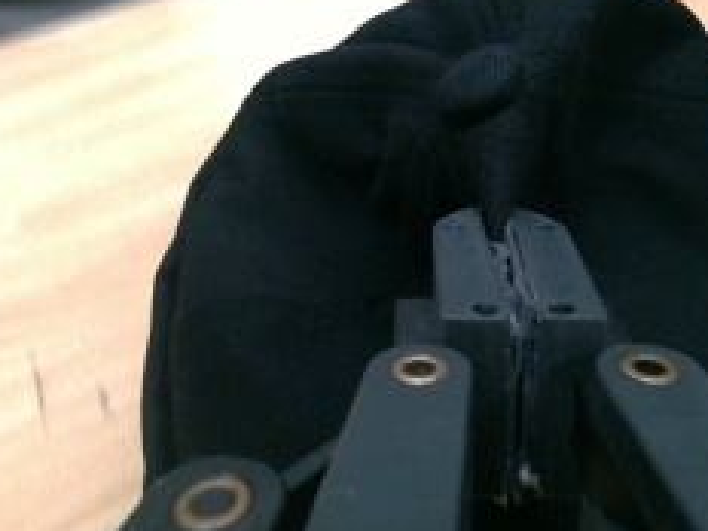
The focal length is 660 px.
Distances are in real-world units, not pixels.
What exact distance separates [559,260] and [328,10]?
387mm

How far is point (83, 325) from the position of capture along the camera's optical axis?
28.5cm

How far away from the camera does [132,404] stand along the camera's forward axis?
0.259 metres

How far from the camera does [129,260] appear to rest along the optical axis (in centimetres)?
30.6

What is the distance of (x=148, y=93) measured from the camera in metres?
0.391

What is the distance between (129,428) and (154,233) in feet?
0.323

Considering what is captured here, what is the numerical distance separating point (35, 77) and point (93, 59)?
3.5cm

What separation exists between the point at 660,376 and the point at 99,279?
0.272m

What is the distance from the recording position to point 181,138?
1.180 feet

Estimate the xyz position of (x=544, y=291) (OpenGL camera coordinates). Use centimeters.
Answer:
(2.5, -0.3, -8.6)

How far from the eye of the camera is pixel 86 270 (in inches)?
12.01

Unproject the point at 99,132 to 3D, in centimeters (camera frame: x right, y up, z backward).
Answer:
(-13.7, 7.3, -37.0)

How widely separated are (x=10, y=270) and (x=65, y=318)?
0.144ft

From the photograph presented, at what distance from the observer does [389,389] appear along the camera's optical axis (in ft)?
0.230

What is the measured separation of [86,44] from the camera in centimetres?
43.2

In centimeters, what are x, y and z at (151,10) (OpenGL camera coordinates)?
(-13.7, 17.5, -45.7)

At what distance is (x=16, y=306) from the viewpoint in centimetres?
29.5

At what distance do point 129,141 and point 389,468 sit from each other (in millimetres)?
337
